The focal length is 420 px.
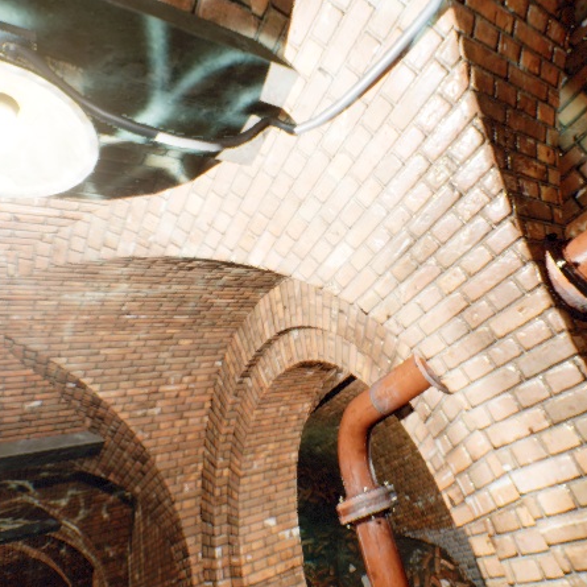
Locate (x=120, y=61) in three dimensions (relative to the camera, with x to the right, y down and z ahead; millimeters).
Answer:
(-633, -869, 1576)

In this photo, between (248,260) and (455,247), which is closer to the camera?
(455,247)

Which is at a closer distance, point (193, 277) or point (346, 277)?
point (346, 277)

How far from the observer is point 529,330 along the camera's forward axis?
1.61 meters

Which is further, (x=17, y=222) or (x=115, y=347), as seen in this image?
(x=115, y=347)

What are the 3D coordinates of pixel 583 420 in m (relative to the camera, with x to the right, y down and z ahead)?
(1.08, 0.46, 1.49)

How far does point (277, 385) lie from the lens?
4.41m

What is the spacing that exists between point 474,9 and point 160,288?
3145 mm

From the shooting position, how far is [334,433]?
997cm

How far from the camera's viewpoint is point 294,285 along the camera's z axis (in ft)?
11.8

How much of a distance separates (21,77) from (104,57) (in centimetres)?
56

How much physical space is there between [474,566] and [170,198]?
894 centimetres

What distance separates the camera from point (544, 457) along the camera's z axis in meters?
1.64

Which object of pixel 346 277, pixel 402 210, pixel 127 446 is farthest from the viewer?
pixel 127 446

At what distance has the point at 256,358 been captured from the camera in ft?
14.5

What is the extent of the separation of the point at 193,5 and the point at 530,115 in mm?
1459

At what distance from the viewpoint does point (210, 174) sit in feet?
7.52

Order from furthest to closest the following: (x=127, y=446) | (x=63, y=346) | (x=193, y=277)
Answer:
(x=127, y=446), (x=63, y=346), (x=193, y=277)

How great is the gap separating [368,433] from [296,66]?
7.32 feet

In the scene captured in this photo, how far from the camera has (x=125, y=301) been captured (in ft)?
12.7

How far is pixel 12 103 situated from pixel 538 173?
1.92m

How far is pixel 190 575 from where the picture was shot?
517cm

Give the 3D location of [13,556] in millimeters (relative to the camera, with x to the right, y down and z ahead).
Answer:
(-6872, 6468, 12260)
